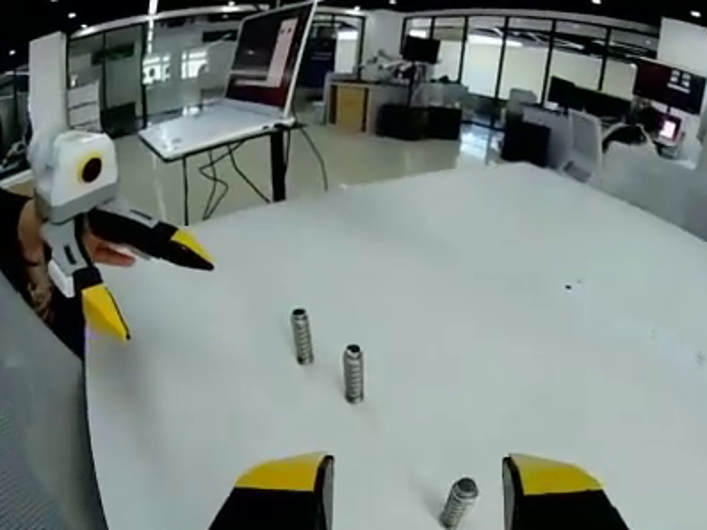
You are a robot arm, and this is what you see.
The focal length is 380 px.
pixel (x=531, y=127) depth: 341.1 cm
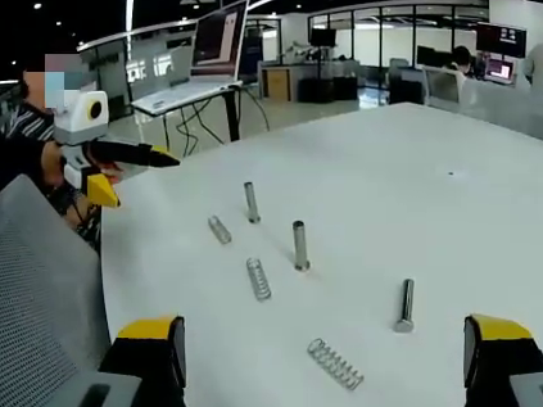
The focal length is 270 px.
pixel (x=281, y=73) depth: 461.6 cm
